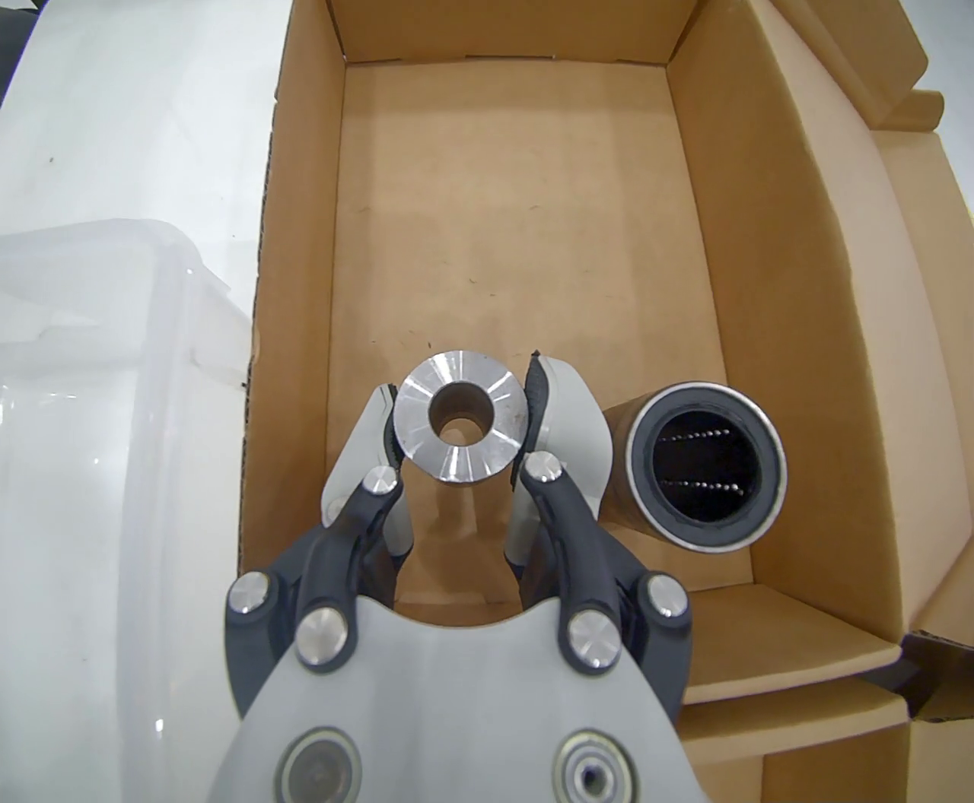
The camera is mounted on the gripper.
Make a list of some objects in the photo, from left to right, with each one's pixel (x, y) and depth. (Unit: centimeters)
brown cardboard box: [645, 195]; 20.3 cm
metal cylinder bearing: [714, 484]; 12.3 cm

